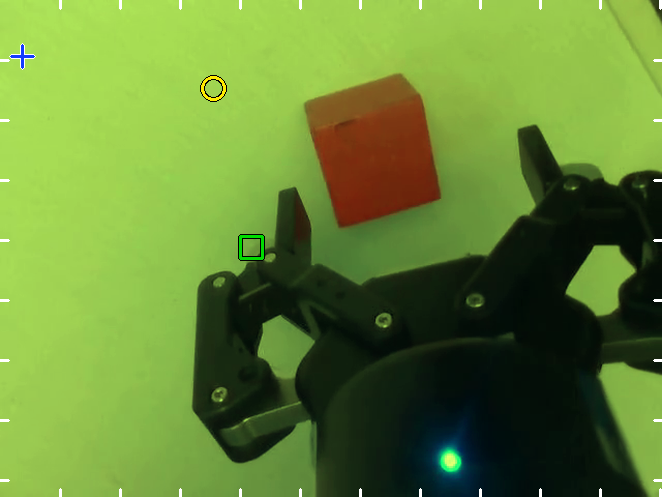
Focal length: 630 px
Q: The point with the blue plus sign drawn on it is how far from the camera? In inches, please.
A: The z-distance from the camera to the point with the blue plus sign drawn on it is 11.3 inches.
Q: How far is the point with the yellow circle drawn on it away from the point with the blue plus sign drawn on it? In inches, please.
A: A straight line from the point with the yellow circle drawn on it to the point with the blue plus sign drawn on it would be 3.4 inches long.
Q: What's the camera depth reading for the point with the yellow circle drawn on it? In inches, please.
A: The point with the yellow circle drawn on it appears at a camera distance of 11.9 inches.
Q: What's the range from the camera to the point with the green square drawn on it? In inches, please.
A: The estimated depth of the point with the green square drawn on it from the camera is 13.5 inches.
